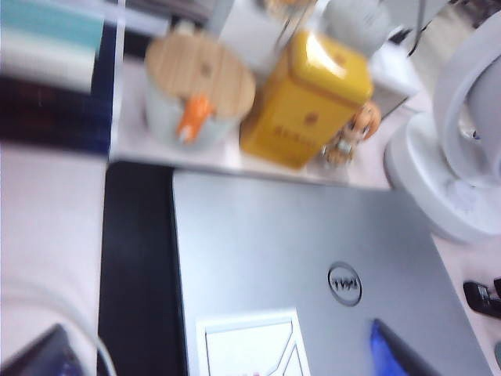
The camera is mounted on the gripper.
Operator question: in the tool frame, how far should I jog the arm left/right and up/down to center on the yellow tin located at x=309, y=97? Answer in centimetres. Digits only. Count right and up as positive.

(5.6, -2.5)

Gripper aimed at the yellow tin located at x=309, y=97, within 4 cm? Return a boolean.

false

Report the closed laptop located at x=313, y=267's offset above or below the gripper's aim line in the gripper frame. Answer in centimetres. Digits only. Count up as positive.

-16.8

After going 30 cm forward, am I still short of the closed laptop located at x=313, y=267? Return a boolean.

false

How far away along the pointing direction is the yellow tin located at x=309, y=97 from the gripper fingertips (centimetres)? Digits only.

28.0

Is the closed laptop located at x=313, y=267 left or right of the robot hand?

right

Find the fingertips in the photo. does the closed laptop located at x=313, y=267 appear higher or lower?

higher

